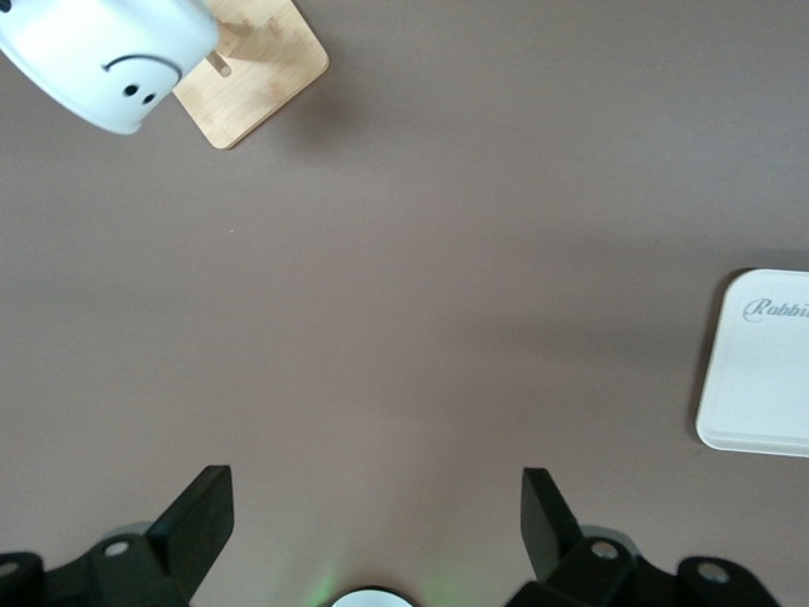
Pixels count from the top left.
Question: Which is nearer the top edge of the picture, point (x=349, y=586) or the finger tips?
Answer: The finger tips

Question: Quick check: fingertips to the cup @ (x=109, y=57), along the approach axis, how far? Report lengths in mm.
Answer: 115mm

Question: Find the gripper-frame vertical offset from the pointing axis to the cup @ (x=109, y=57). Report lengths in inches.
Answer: Up by 7.4in

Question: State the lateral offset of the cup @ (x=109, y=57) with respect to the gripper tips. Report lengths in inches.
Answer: Left by 6.0in

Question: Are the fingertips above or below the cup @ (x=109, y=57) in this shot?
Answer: Below

